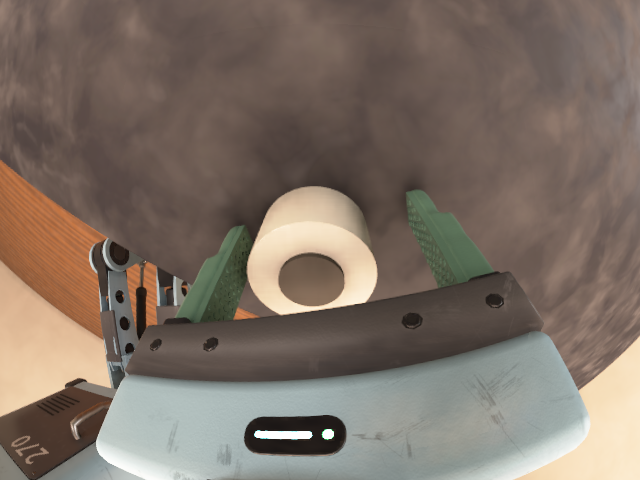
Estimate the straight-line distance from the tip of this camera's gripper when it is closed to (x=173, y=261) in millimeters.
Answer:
109

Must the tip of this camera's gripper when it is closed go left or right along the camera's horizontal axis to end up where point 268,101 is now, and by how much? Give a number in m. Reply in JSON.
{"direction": "left", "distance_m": 0.028}

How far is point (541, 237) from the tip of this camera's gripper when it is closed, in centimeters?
15.6

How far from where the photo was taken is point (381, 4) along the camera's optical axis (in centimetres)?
9.0

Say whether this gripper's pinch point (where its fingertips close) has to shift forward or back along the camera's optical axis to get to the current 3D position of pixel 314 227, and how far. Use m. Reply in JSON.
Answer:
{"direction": "back", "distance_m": 0.042}

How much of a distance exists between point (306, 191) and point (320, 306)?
58mm

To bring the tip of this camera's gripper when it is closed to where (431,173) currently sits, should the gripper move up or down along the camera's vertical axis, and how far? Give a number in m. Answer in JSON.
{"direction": "up", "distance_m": 0.026}

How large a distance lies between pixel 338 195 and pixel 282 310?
0.214 ft

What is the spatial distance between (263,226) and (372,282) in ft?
0.188

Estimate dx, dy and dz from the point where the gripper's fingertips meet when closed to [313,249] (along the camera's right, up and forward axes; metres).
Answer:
(-0.006, -0.013, -0.036)

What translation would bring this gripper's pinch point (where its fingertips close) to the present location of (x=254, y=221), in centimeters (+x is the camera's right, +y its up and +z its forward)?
(-4.1, 0.1, 0.0)

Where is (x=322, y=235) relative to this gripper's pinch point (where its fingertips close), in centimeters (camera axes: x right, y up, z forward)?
(-0.3, -0.7, -4.0)

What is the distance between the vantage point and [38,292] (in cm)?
137.0

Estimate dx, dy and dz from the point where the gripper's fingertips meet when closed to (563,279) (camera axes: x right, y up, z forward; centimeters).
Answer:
(21.2, -4.4, 2.3)

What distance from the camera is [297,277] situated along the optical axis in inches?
4.75

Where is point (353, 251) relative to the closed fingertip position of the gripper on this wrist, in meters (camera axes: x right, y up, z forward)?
(0.010, -0.014, -0.036)

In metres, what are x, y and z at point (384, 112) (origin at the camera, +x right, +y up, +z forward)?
(0.031, 0.061, 0.119)

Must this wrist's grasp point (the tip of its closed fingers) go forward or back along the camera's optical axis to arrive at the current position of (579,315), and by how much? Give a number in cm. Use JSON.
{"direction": "forward", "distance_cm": 5.3}

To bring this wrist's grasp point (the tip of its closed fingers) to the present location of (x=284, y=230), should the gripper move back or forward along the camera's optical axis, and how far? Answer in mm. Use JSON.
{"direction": "back", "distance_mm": 41}

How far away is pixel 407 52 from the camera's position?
0.102m
